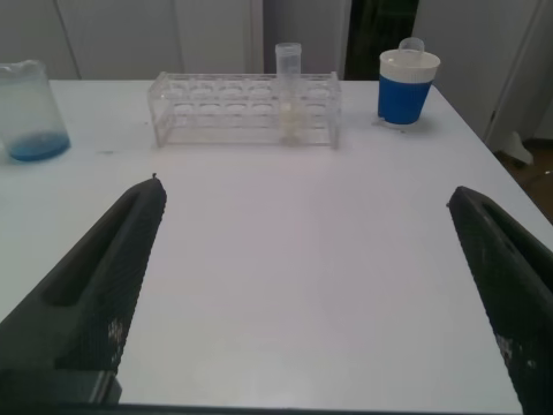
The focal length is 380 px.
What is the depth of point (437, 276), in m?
0.321
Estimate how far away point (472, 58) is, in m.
1.454
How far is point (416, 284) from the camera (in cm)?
31.5
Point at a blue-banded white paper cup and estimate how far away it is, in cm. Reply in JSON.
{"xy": [410, 65], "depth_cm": 48.2}
